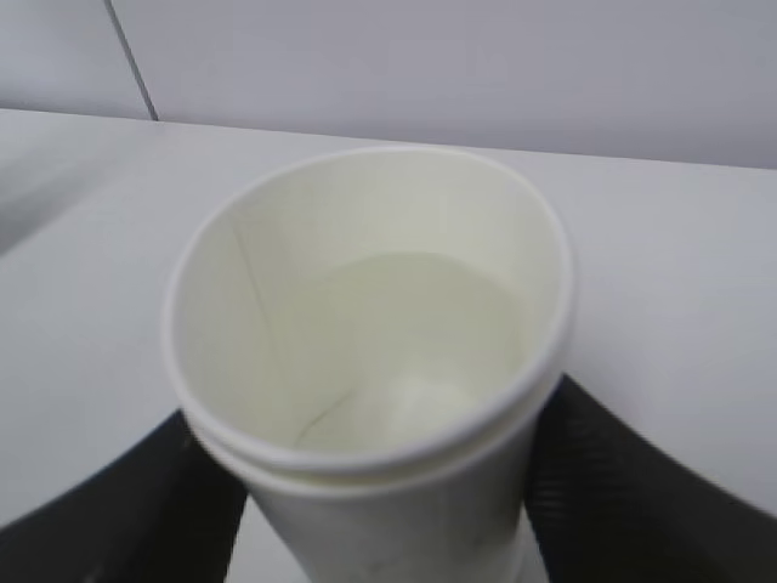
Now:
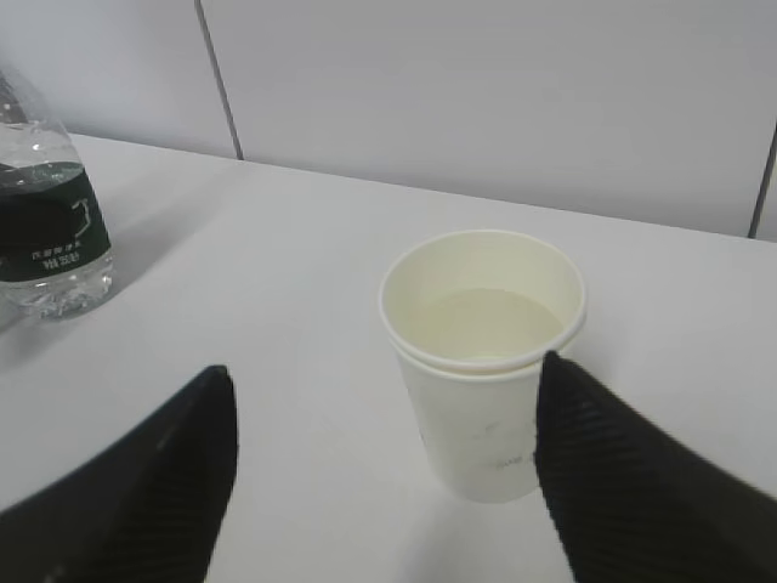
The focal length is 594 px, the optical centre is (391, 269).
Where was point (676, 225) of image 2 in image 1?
[715, 161]
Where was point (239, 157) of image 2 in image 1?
[153, 118]
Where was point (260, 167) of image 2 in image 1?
[175, 128]
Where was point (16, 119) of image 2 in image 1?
out of view
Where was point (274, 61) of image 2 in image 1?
out of view
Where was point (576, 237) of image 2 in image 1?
[573, 185]
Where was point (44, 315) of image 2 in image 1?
out of view
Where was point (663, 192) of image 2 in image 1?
[695, 114]
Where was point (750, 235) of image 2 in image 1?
out of view
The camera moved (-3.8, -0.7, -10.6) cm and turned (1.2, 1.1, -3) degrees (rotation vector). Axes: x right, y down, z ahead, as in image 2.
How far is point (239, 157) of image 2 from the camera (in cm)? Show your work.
Match in image 1: (153, 118)
Lens distortion: small
With the camera's turn undone = (153, 118) rotated by (-1.2, -1.1, 3) degrees = (149, 118)
Parallax in x = 149 - 239 = -90 px
Pixels from centre = 149 - 391 = -242 px
Depth = (focal length × move right - pixels from centre × move ahead) / parallax = (594 × (-3.8) - (-242) × (-10.6)) / (-90) = (-2257.2 - 2565.2) / (-90) = -4822.4 / (-90) = 53.6 cm
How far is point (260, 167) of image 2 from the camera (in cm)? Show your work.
Match in image 1: (175, 128)
Lens distortion: small
With the camera's turn undone = (175, 128) rotated by (-1.2, -1.1, 3) degrees = (171, 129)
Parallax in x = 171 - 260 = -89 px
Pixels from centre = 171 - 391 = -220 px
Depth = (focal length × move right - pixels from centre × move ahead) / parallax = (594 × (-3.8) - (-220) × (-10.6)) / (-89) = (-2257.2 - 2332) / (-89) = -4589.2 / (-89) = 51.6 cm
